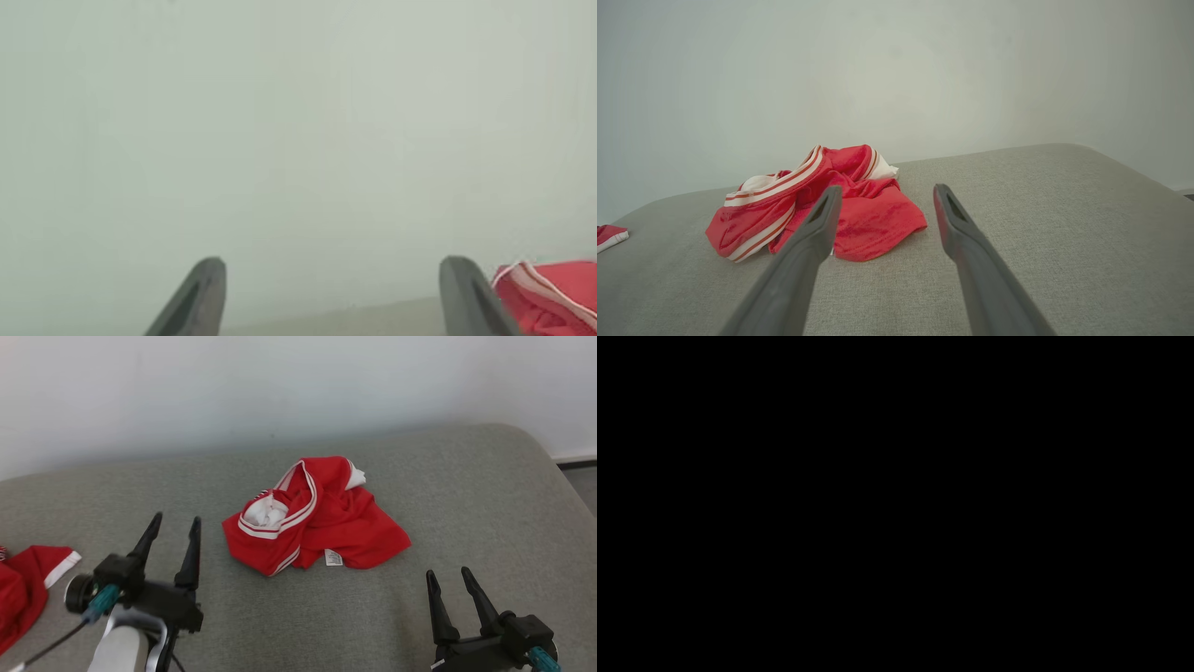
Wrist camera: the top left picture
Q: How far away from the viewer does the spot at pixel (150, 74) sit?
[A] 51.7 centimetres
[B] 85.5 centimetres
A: A
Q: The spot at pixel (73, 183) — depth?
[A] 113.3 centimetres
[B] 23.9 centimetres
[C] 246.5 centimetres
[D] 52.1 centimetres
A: D
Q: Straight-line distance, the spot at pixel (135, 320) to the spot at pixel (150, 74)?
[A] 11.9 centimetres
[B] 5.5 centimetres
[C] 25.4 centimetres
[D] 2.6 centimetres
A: C
